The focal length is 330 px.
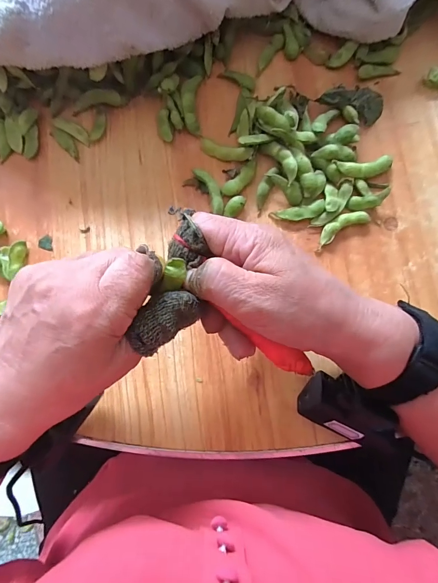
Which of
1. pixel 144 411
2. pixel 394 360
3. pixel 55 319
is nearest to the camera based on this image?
pixel 55 319

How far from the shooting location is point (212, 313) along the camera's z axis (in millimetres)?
210

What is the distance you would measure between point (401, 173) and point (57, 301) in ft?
0.99

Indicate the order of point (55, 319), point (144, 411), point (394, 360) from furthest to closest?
point (144, 411) → point (394, 360) → point (55, 319)

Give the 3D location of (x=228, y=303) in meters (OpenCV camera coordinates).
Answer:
(0.005, 0.006, 0.179)

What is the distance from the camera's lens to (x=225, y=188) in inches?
11.43

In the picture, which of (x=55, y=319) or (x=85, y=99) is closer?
(x=55, y=319)

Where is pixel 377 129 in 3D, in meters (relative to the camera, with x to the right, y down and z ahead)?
(0.146, -0.150, 0.306)

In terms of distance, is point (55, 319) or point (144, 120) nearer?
point (55, 319)

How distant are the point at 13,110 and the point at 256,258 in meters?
0.28

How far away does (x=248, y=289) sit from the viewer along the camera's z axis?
17.6 centimetres

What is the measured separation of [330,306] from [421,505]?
1120 millimetres

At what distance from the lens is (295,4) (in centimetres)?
30.5

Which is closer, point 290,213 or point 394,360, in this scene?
point 394,360

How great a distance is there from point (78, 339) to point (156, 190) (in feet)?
0.58

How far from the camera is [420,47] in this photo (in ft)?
1.03

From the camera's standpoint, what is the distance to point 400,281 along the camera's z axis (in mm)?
285

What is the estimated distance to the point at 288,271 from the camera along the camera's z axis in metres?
0.18

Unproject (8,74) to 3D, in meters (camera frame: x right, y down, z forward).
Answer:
(-0.178, -0.184, 0.281)

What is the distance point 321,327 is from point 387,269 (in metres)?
0.14

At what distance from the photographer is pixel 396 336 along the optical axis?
0.19 metres

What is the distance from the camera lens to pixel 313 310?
0.582ft
